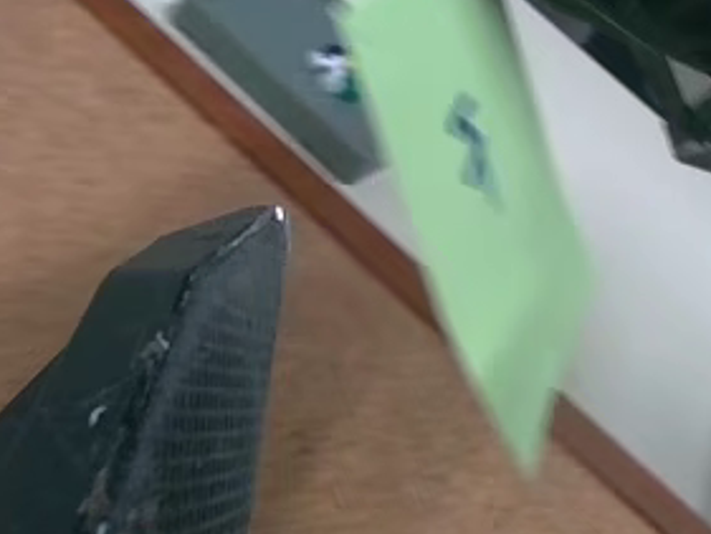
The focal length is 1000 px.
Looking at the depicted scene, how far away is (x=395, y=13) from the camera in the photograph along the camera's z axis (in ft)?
0.427

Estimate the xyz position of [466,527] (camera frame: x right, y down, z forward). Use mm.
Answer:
(26, 59, 236)

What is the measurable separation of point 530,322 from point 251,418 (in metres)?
0.075

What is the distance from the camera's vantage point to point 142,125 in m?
0.275

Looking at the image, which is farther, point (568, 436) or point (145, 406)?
point (568, 436)

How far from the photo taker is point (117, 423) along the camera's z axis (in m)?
0.067

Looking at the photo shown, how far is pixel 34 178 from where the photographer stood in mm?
237

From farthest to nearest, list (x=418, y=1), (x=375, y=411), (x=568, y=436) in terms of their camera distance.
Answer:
(x=568, y=436), (x=375, y=411), (x=418, y=1)

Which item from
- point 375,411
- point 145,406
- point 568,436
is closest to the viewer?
point 145,406

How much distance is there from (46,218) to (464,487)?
0.114 m

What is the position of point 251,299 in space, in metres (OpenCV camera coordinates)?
(-0.009, 0.003, 0.094)

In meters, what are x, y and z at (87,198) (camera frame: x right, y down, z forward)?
(-0.062, -0.016, 0.242)

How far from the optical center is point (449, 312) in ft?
0.452

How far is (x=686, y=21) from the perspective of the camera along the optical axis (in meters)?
0.148

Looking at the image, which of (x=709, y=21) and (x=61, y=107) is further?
(x=61, y=107)

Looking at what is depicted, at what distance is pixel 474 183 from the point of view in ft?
0.479

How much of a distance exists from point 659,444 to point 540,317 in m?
0.186

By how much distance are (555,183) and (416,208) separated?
5.2cm

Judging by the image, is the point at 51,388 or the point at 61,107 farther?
the point at 61,107

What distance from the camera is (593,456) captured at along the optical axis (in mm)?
281

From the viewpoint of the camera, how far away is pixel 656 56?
172mm

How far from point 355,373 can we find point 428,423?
0.022 metres

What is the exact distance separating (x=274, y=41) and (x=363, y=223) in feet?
0.331
